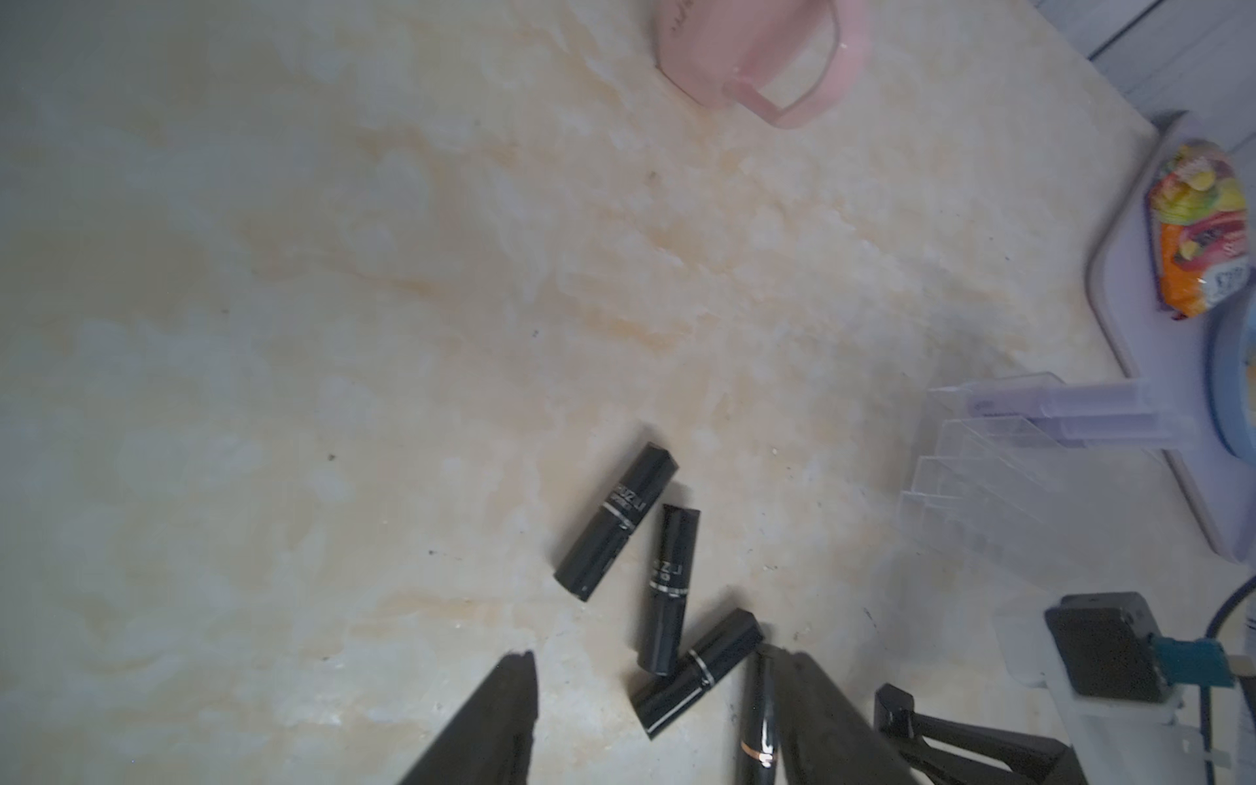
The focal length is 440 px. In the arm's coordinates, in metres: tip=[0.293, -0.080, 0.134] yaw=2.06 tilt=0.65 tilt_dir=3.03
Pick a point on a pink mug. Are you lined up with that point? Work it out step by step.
Pink mug: pixel (726, 42)
Going straight down, the gripper lands at: (542, 544)
Error right in the picture ≈ 0.068 m
Error up in the picture ≈ 0.206 m
Picture right, in the arm's axes = (cos(yaw), sin(yaw)) = (cos(2.06), sin(2.06)) = (-0.470, 0.883)
Picture up, in the arm's axes = (-sin(yaw), cos(yaw)) = (-0.883, -0.470)
Move = error right × picture right + error up × picture up = 0.068 × (-0.470, 0.883) + 0.206 × (-0.883, -0.470) = (-0.214, -0.037) m
Target = tip + move = (0.293, -0.080) + (-0.214, -0.037) = (0.079, -0.117) m
Length of the move = √((-0.214)² + (-0.037)²) = 0.217 m
Lined up (within 0.02 m)? 0.217 ≥ 0.02, so no
